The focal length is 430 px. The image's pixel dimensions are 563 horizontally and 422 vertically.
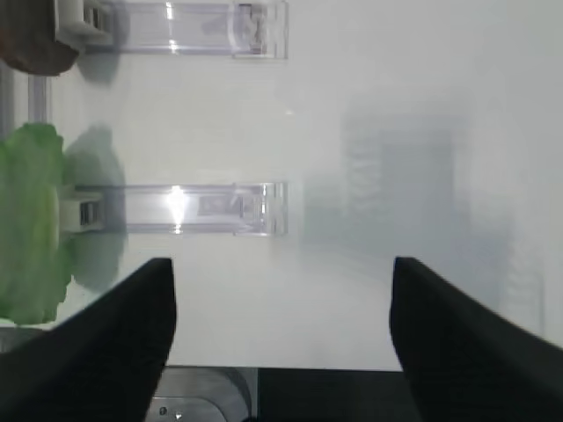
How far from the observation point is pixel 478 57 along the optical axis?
0.969 feet

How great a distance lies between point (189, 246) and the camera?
1.008ft

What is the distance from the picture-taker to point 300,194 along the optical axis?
0.304 meters

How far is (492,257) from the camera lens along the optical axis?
0.305 metres

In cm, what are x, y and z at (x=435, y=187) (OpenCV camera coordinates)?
(10.6, -0.7, 30.2)

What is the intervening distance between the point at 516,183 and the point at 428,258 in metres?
0.080

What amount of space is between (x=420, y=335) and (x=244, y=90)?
23.3cm

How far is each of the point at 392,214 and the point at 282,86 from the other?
11.8 centimetres

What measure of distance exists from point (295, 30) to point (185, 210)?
147mm

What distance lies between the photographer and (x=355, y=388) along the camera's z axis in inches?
12.95

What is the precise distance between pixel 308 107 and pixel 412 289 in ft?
0.702

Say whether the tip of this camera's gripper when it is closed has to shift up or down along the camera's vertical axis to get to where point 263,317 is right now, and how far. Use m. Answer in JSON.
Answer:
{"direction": "down", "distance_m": 0.062}

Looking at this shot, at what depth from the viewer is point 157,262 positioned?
0.373 ft

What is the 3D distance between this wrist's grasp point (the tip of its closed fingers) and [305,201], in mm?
183

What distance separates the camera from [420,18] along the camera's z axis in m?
0.294

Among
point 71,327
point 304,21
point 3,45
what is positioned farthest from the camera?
point 304,21

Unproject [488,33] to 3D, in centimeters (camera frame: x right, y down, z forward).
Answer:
(13.9, -11.1, 29.4)

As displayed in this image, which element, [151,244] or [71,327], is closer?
[71,327]

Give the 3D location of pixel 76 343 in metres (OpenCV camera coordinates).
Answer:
(-0.036, 0.025, 0.075)

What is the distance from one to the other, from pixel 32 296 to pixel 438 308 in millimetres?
233

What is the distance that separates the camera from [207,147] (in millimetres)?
302

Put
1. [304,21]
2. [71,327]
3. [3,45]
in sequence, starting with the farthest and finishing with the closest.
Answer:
[304,21] > [3,45] > [71,327]

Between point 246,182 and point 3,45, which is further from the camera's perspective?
point 246,182

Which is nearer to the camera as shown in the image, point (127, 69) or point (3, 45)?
point (3, 45)

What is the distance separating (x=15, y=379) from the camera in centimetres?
6.2

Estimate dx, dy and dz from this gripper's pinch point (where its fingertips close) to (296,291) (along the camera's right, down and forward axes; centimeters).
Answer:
(0.9, 4.3, 18.5)

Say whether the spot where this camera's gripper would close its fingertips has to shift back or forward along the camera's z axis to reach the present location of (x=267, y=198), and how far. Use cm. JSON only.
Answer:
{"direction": "forward", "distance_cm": 18.2}
